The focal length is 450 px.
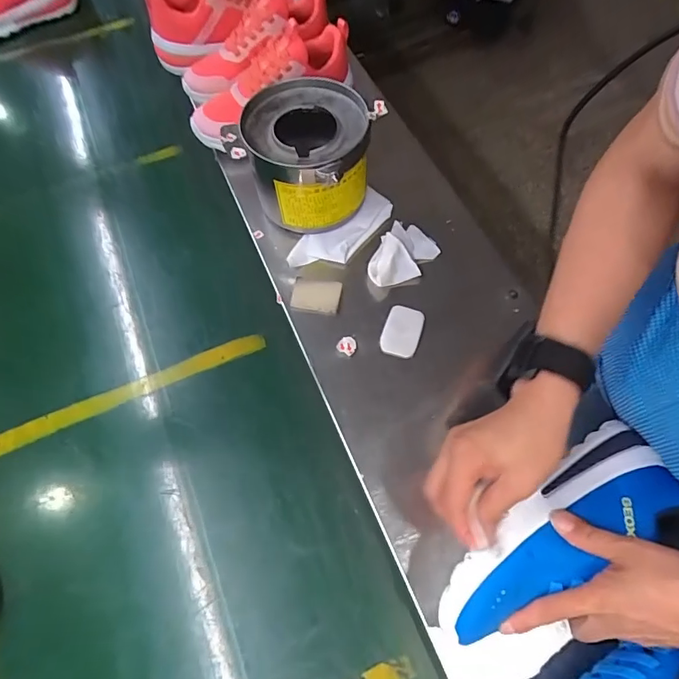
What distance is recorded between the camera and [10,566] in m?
0.431

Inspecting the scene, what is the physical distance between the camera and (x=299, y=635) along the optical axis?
40.3cm

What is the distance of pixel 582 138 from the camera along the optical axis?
1.512 metres

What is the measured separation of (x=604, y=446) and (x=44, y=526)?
0.527m

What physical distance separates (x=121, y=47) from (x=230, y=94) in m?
0.353

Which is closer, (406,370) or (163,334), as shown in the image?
(406,370)

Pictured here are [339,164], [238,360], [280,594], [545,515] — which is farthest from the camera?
[238,360]

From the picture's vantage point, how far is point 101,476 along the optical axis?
47.3 cm

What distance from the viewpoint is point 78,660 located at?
0.401 m

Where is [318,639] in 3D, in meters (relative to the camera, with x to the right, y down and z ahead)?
(-0.019, 0.267, 0.401)

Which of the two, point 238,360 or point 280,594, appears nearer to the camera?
point 280,594

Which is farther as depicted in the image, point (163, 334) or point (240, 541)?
point (163, 334)

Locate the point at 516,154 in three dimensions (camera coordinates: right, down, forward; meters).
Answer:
(0.620, -0.651, 1.583)

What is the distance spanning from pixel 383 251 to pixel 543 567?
0.348 metres

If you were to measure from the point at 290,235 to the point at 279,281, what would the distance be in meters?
0.074

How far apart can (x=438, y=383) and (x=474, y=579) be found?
0.691ft

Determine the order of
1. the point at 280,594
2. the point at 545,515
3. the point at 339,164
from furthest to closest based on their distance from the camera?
1. the point at 339,164
2. the point at 280,594
3. the point at 545,515

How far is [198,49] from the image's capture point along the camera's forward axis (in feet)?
2.165

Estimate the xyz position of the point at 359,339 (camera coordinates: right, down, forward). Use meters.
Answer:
(0.023, 0.000, 0.501)

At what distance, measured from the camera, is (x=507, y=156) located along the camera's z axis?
1.568 m

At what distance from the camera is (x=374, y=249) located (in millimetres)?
552

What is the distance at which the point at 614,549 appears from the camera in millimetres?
313

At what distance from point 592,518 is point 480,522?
3.60 inches
